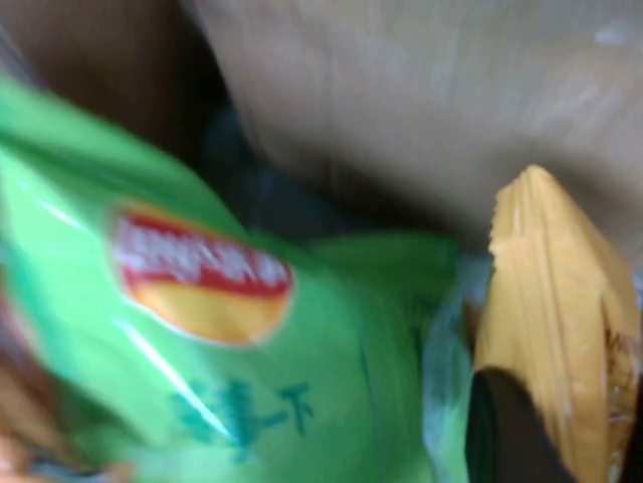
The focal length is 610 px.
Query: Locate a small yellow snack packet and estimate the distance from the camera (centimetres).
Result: (558, 302), 11.3 cm
